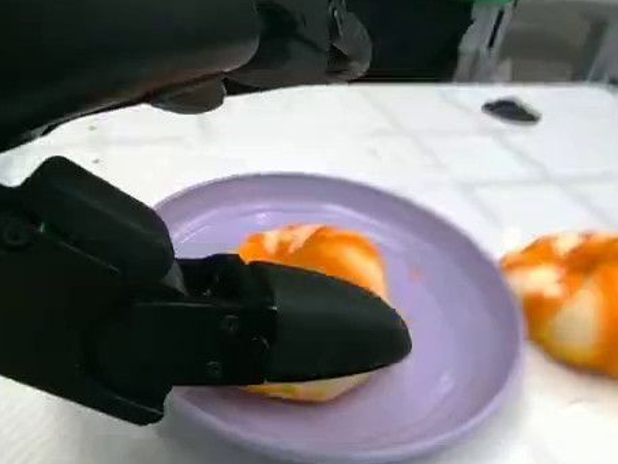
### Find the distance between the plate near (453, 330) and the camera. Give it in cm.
28.3 cm

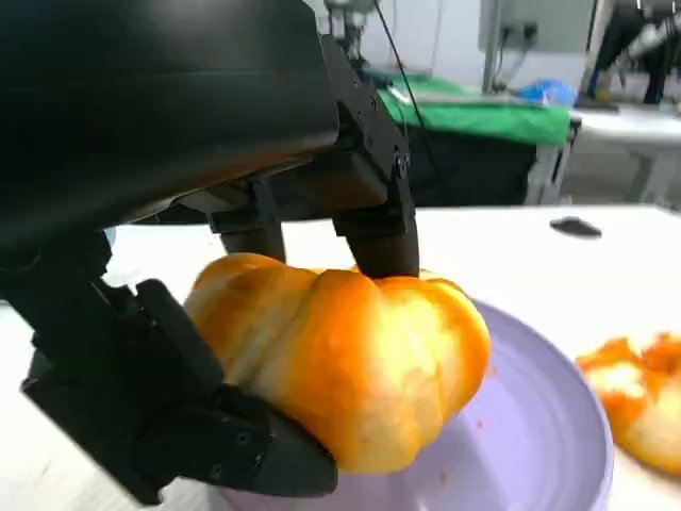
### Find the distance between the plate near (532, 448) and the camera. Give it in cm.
20.2 cm

